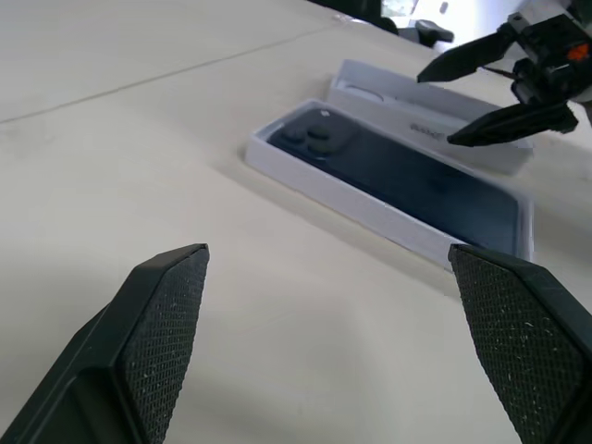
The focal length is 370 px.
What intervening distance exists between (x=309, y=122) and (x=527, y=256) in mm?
152

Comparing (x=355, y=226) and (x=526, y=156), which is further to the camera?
(x=526, y=156)

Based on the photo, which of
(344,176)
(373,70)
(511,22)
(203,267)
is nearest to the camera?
(203,267)

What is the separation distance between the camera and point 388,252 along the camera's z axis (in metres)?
0.201

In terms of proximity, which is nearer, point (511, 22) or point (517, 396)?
point (517, 396)

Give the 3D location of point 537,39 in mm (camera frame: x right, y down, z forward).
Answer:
(167, -128, 249)

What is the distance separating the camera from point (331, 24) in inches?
23.43

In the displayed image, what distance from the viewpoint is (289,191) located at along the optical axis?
0.224 metres

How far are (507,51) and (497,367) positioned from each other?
28.7 cm

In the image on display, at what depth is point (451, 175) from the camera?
24.2cm

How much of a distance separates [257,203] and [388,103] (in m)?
0.224

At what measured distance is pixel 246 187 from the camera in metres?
0.219

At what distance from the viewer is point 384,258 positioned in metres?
0.197

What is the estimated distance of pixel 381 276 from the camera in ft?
0.611

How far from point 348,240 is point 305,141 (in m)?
0.066

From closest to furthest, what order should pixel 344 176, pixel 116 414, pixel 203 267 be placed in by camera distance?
1. pixel 116 414
2. pixel 203 267
3. pixel 344 176

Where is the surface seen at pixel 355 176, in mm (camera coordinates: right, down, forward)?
(34, -27, 207)

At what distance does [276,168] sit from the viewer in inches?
8.54

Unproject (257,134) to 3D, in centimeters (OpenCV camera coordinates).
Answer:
(-2.3, -5.2, 21.4)

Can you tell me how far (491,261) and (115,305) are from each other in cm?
7.9

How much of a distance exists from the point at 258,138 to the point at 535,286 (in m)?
0.172

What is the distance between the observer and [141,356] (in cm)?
6.1
